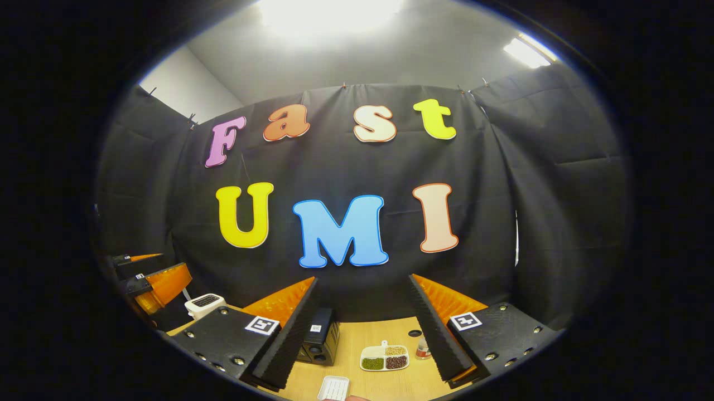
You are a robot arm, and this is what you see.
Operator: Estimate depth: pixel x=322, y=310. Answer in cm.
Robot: I'd estimate 51 centimeters.
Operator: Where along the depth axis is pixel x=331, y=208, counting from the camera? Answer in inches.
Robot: Pixel x=331, y=208 sits about 26 inches away.
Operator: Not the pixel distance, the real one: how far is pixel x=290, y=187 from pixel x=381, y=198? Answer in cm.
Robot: Looks like 36 centimeters.
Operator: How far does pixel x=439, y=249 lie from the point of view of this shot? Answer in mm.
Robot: 627 millimeters or so.
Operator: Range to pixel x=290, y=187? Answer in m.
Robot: I'd estimate 0.68 meters.
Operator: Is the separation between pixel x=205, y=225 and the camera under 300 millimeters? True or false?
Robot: False.
